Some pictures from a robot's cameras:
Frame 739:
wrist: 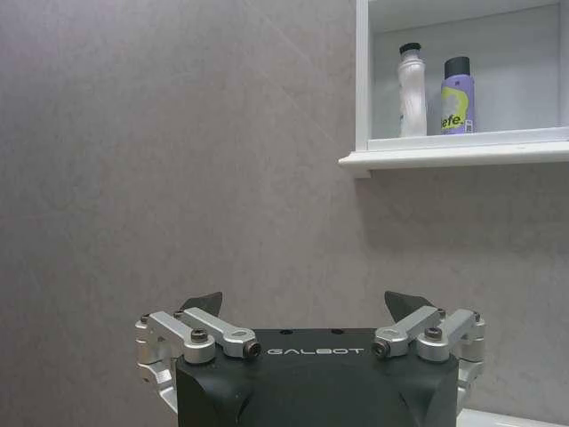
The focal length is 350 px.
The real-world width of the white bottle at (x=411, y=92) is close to 4 cm.
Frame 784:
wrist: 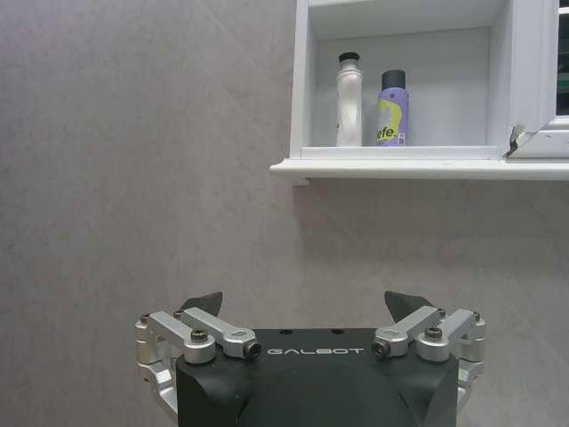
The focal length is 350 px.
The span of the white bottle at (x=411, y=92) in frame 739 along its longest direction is 14 cm.
